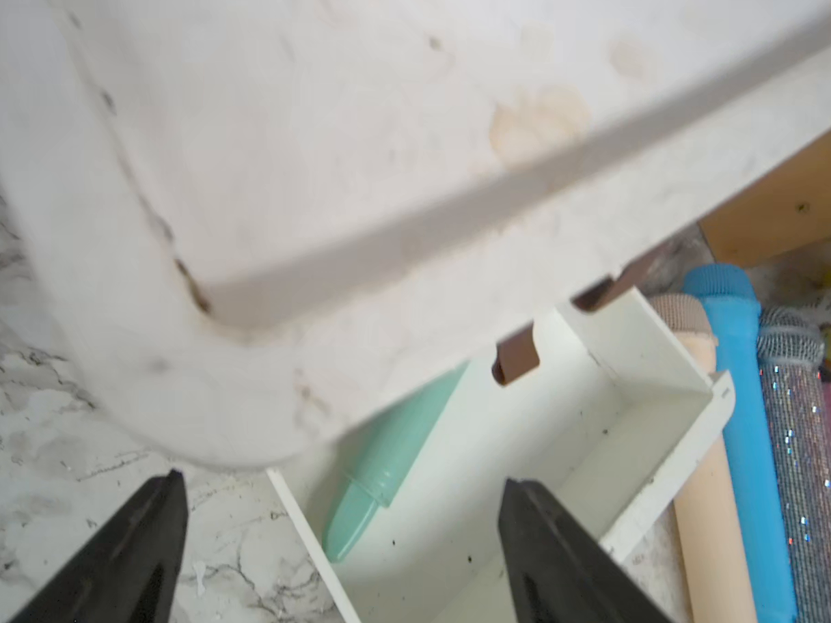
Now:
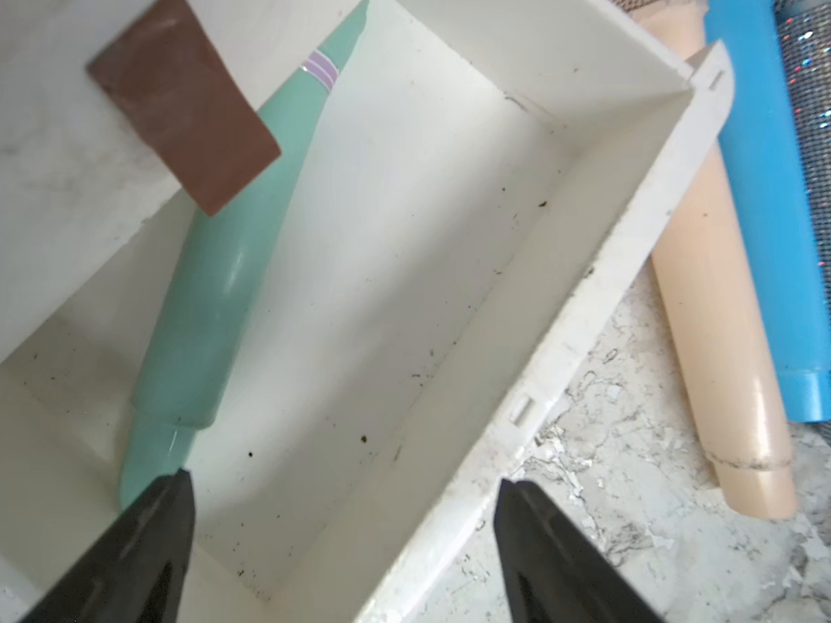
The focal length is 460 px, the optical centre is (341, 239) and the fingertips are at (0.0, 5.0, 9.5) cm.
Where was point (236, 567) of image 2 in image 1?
out of view
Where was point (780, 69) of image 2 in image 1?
[760, 394]
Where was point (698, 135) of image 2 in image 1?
[713, 423]
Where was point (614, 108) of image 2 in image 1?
[660, 386]
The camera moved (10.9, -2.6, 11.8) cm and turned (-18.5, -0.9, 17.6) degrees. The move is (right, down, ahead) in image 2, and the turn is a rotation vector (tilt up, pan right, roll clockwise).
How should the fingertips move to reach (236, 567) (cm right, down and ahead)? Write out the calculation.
Match in image 1: out of view, so can't triangulate
Estimated depth: about 19.0 cm
Right of the camera: about -4.4 cm
Down from the camera: about 12.7 cm
Offset = (right, down, depth) - fingertips = (-4.4, 12.7, 19.0) - (0.0, 5.0, 9.5) = (-4.4, 7.7, 9.5) cm
If I closed now, would that point be between the fingertips? no
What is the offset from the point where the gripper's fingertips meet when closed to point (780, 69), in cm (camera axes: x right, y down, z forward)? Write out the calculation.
Match in image 1: (760, 394)
Lens distortion: small, but non-square pixels can throw off triangulation
Estimated depth: about 18.9 cm
Right of the camera: about 18.1 cm
Down from the camera: about -6.6 cm
Offset = (right, down, depth) - fingertips = (18.1, -6.6, 18.9) - (0.0, 5.0, 9.5) = (18.1, -11.6, 9.4) cm
If I closed now, would that point be between the fingertips? no
